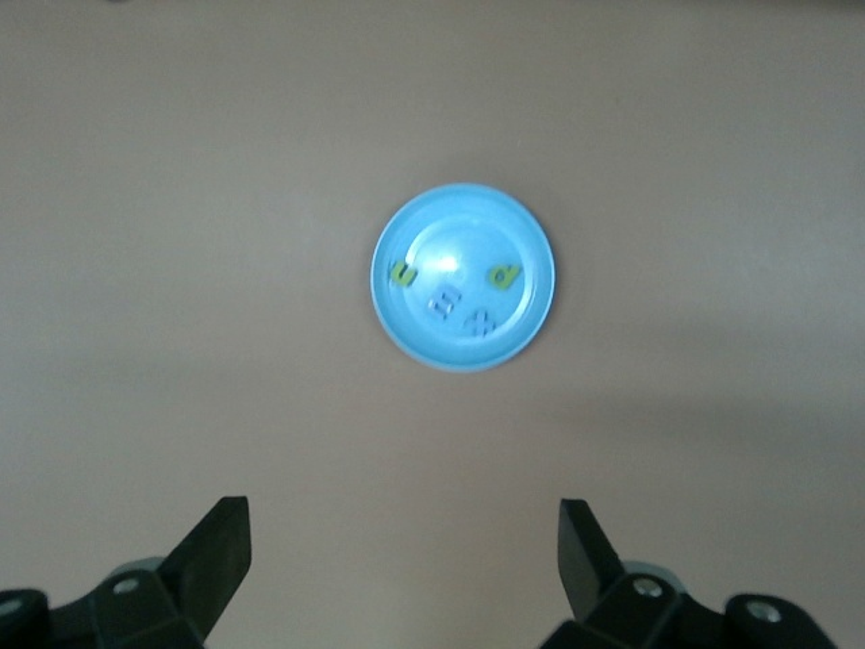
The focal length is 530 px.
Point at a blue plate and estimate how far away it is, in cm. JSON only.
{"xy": [464, 271], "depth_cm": 58.4}
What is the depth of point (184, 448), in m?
0.659
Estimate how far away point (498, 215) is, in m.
0.564
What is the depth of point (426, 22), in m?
0.570
